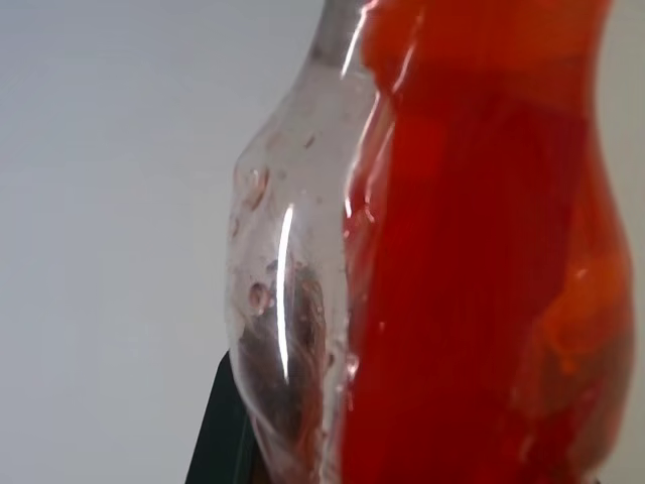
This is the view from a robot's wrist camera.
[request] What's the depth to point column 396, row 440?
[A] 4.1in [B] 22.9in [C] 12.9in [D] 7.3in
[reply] A
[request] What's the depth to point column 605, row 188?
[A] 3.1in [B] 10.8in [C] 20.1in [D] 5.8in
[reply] B
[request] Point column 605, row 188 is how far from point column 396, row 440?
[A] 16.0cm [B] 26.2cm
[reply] B
